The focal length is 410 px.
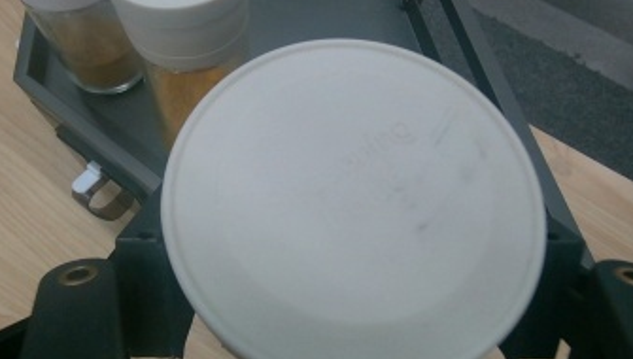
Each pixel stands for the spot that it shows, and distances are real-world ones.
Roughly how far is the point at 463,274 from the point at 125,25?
152 mm

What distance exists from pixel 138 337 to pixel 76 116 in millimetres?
215

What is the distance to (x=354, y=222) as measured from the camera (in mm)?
70

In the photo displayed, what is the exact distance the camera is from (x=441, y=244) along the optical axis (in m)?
0.070

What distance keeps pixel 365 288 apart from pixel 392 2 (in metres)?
0.321

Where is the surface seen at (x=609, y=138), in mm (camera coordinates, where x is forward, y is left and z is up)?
(1205, -825, 116)

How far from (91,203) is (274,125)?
24.8 cm

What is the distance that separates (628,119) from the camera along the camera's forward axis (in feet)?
4.087

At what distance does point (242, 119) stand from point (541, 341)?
6.9 centimetres

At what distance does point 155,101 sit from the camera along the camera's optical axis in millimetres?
202

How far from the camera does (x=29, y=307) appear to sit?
0.315 metres

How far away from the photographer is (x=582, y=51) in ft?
4.478

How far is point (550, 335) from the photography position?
7.9 cm

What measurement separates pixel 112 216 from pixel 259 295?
0.917ft

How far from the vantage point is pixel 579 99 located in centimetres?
125.9

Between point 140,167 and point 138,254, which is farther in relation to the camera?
point 140,167

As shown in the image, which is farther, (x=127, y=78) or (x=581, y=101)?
(x=581, y=101)

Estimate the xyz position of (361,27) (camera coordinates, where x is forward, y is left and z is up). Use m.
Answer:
(0.322, -0.035, 0.120)

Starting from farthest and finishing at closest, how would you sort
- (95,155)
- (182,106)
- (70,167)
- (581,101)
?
1. (581,101)
2. (70,167)
3. (95,155)
4. (182,106)

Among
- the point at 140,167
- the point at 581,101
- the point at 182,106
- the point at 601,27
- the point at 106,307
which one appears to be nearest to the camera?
the point at 106,307

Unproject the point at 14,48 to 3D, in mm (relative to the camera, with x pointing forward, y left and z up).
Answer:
(423, 333, 144)

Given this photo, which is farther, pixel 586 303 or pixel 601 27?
pixel 601 27

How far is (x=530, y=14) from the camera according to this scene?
142.4cm
